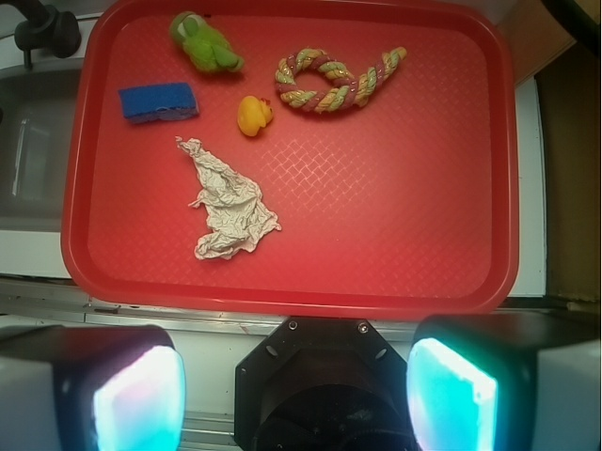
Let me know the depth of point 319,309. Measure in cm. Around 26.8cm.
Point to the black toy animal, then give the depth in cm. Not in frame.
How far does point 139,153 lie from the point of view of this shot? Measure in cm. Around 29.4cm.
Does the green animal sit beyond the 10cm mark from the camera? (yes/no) Yes.
